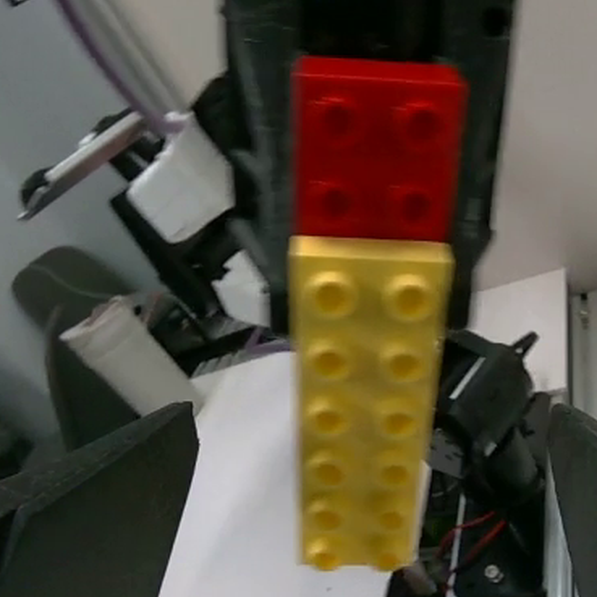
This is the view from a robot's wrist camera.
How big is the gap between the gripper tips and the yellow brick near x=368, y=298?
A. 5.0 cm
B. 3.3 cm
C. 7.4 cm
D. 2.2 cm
B
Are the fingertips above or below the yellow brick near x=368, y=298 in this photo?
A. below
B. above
A
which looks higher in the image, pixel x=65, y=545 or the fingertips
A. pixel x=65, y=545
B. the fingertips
B
